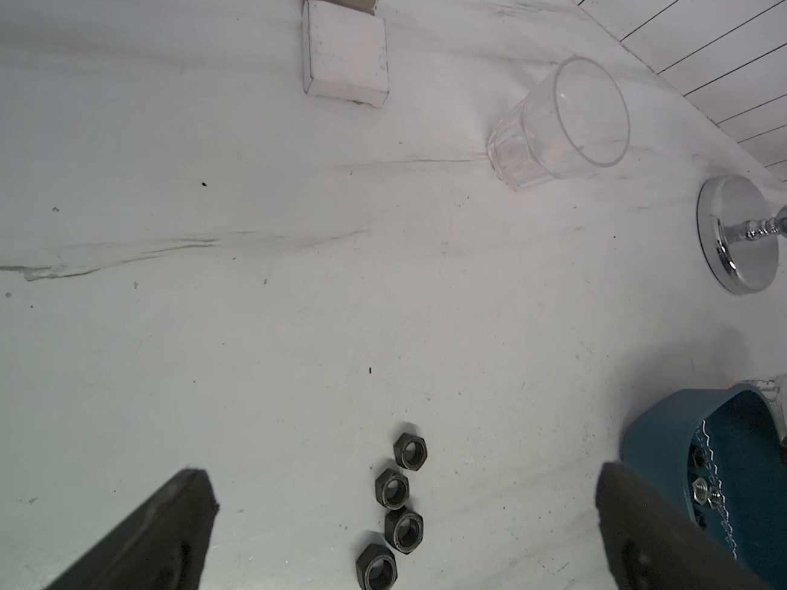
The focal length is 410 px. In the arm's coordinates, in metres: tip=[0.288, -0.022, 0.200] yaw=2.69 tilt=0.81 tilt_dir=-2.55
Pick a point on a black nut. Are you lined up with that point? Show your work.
Black nut: at (402, 520)
Where the gripper would land if lowered straight down: (250, 394)
Error right in the picture ≈ 0.101 m
Error up in the picture ≈ -0.081 m
Picture right, in the arm's axes = (cos(yaw), sin(yaw)) = (cos(2.69), sin(2.69)) = (-0.900, 0.436)
Picture up, in the arm's axes = (-sin(yaw), cos(yaw)) = (-0.436, -0.900)
Move = error right * picture right + error up * picture up = 0.101 * (-0.900, 0.436) + (-0.081) * (-0.436, -0.900) = (-0.056, 0.117) m
Target = tip + move = (0.288, -0.022) + (-0.056, 0.117) = (0.232, 0.095) m
Distance to move = sqrt((-0.056)^2 + 0.117^2) = 0.130 m
Lined up (within 0.02 m)? 0.130 >= 0.02, so no
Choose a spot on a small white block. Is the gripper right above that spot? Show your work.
Small white block: at (346, 49)
Where the gripper would land if lowered straight down: (250, 394)
Error right in the picture ≈ 0.049 m
Error up in the picture ≈ 0.228 m
Picture right, in the arm's axes = (cos(yaw), sin(yaw)) = (cos(2.69), sin(2.69)) = (-0.900, 0.436)
Picture up, in the arm's axes = (-sin(yaw), cos(yaw)) = (-0.436, -0.900)
Move = error right * picture right + error up * picture up = 0.049 * (-0.900, 0.436) + 0.228 * (-0.436, -0.900) = (-0.144, -0.184) m
Target = tip + move = (0.288, -0.022) + (-0.144, -0.184) = (0.144, -0.206) m
Distance to move = sqrt((-0.144)^2 + (-0.184)^2) = 0.234 m
Lined up (within 0.02 m)? 0.234 >= 0.02, so no
